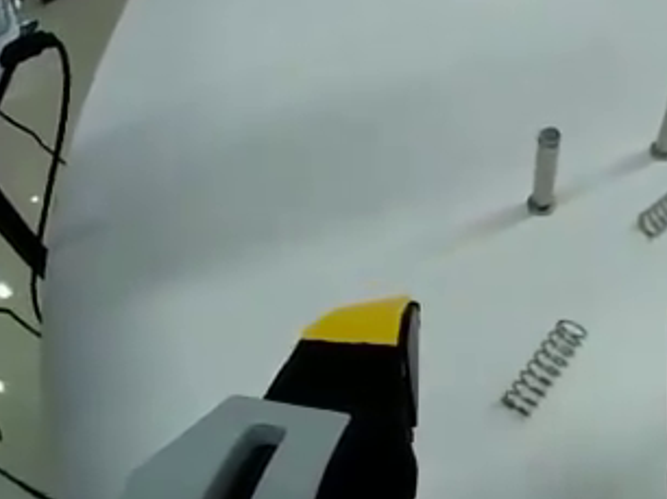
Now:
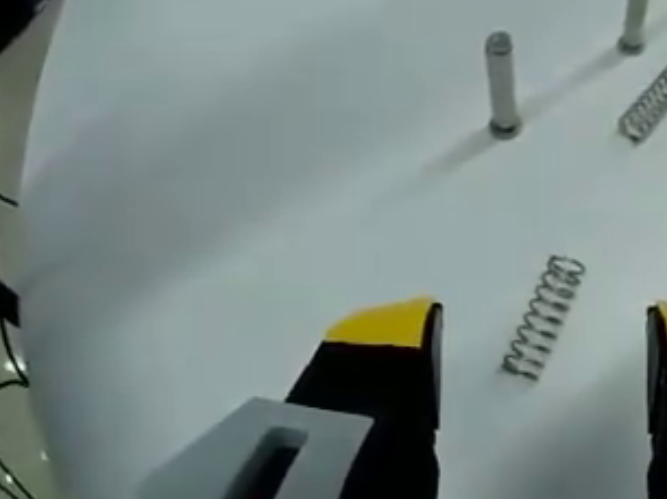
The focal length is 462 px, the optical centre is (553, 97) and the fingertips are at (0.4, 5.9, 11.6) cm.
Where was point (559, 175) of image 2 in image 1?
[578, 254]
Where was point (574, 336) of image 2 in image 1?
[568, 384]
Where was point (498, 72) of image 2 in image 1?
[544, 161]
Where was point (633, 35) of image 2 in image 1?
[664, 143]
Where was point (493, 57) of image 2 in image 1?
[544, 148]
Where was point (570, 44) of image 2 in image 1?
[607, 141]
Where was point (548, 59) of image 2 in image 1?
[587, 152]
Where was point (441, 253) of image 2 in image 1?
[460, 304]
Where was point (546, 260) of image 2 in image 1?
[554, 322]
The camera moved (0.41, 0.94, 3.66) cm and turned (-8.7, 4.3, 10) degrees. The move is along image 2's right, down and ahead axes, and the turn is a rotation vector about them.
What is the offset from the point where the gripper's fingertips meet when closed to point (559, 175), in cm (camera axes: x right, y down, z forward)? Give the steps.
Match in image 1: (578, 254)
Lens distortion: small
With the camera's turn undone = (578, 254) rotated by (8.7, -4.3, -10) degrees = (563, 176)
Shift in x = 563 - 559 = 4 px, too small to triangulate
Estimated depth ≈ 21.5 cm
Right of the camera = (x - centre x) * depth / focal length = (559 - 553) * 21.5 / 462 = 0.3 cm
Down from the camera = (y - centre y) * depth / focal length = (175 - 97) * 21.5 / 462 = 3.6 cm
From the fingertips = (right, down, depth) - fingertips = (0.3, 3.6, 21.5) - (0.4, 5.9, 11.6) = (-0.1, -2.3, 9.9) cm
Between the fingers? no
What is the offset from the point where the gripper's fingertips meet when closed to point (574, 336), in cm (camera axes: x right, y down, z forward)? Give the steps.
Match in image 1: (568, 384)
Lens distortion: too large to triangulate
Estimated depth ≈ 16.3 cm
Right of the camera ≈ 0.8 cm
Down from the camera ≈ 9.3 cm
From the fingertips = (right, down, depth) - fingertips = (0.8, 9.3, 16.3) - (0.4, 5.9, 11.6) = (0.4, 3.4, 4.7) cm
Between the fingers? no
